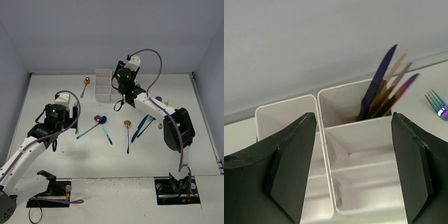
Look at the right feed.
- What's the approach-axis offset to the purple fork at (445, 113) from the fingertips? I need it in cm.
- Around 13.2cm.
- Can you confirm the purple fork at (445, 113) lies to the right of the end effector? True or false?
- True.
